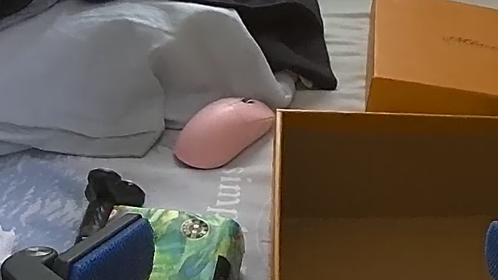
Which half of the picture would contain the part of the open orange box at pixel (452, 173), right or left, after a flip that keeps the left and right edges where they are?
Right.
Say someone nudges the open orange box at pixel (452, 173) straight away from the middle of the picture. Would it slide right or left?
Right.
